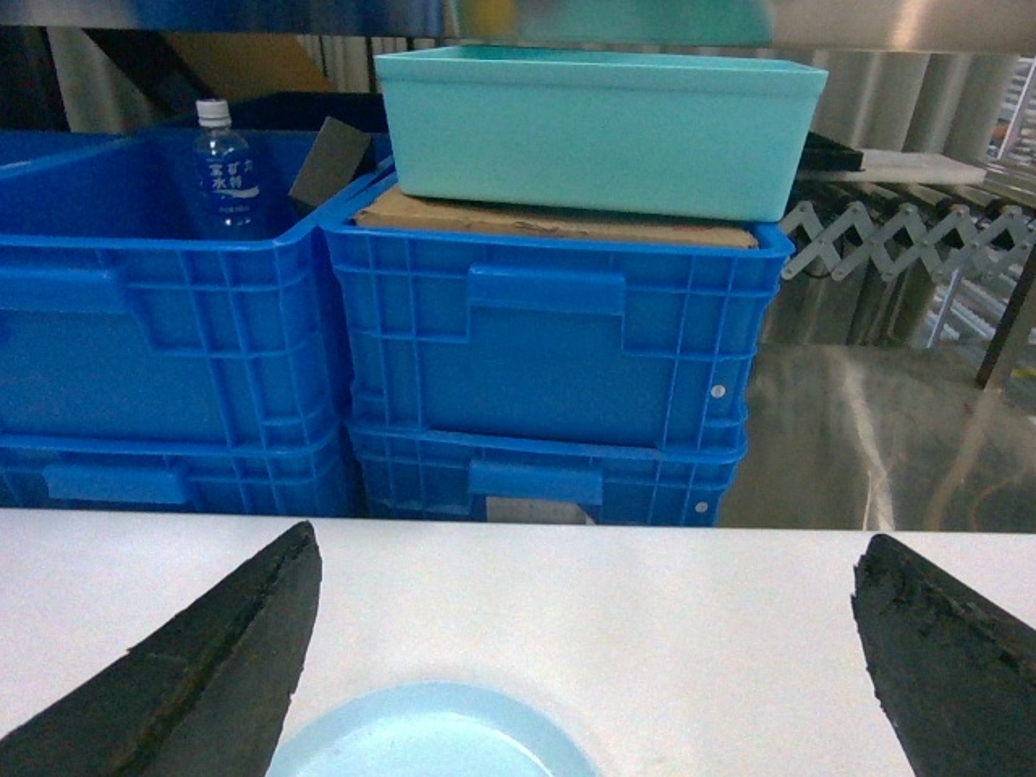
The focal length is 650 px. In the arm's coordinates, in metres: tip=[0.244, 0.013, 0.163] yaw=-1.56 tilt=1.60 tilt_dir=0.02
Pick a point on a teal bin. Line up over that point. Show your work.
Teal bin: at (599, 128)
Spot straight below the gripper: below the image
Error right in the image ≈ 0.032 m
Error up in the image ≈ 0.419 m
Image right, in the arm's axes = (cos(yaw), sin(yaw)) = (cos(-1.56), sin(-1.56)) = (0.011, -1.000)
Image up, in the arm's axes = (-sin(yaw), cos(yaw)) = (1.000, 0.011)
Move = error right × image right + error up × image up = 0.032 × (0.011, -1.000) + 0.419 × (1.000, 0.011) = (0.419, -0.027) m
New position = tip + move = (0.244, 0.013) + (0.419, -0.027) = (0.663, -0.014) m
Distance to move = √(0.419² + (-0.027)²) = 0.420 m
Lined up before moving (within 0.02 m)? 0.420 ≥ 0.02, so no
